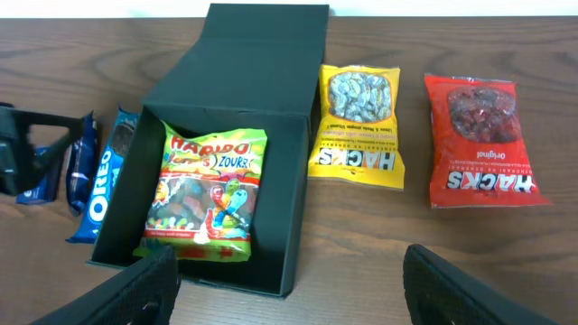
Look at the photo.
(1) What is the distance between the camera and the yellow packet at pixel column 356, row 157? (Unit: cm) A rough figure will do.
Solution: Approximately 35 cm
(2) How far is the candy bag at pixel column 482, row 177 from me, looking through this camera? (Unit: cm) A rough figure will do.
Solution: Approximately 32 cm
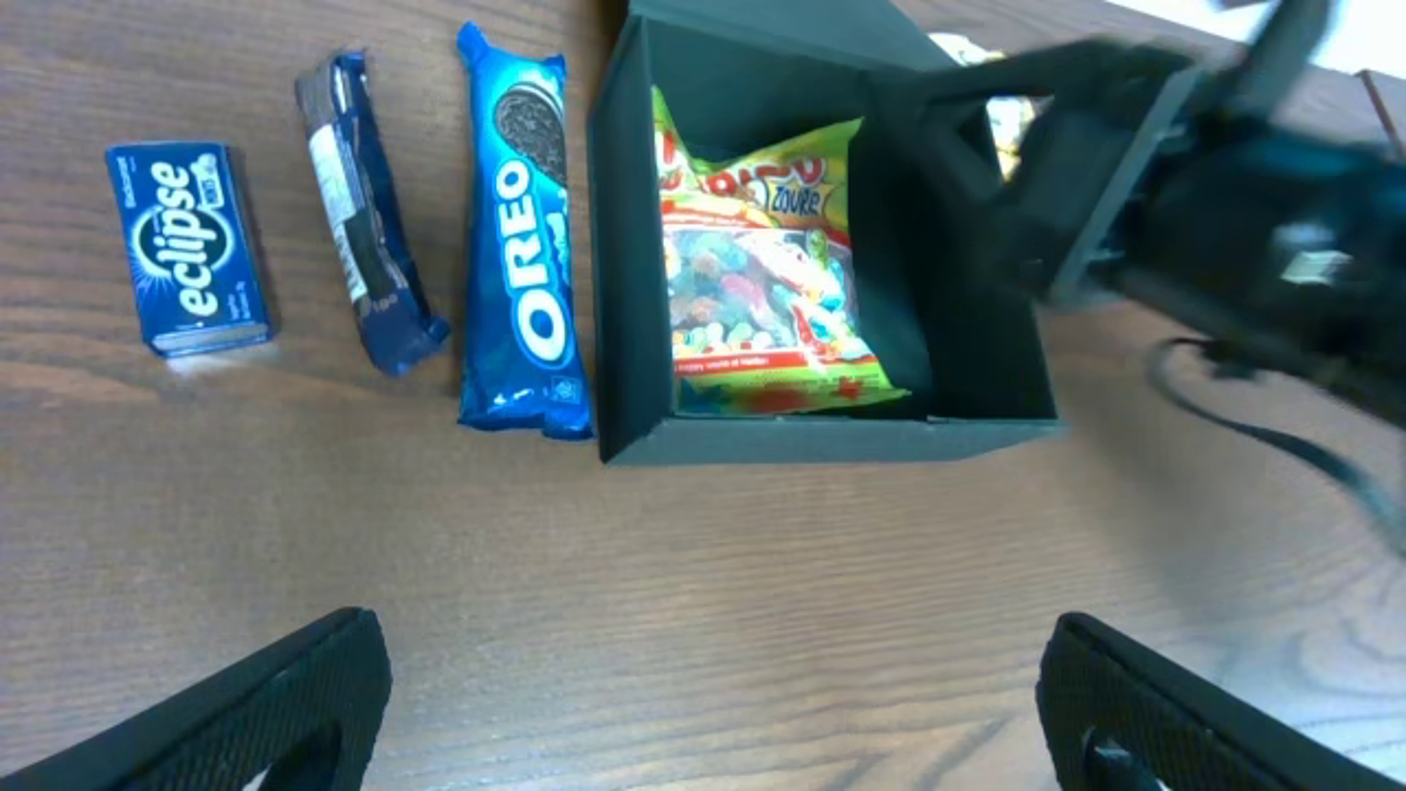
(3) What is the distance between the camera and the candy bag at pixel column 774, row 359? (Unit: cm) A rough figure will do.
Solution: Approximately 34 cm
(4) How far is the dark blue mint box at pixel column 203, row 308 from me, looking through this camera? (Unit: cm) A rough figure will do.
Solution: Approximately 25 cm
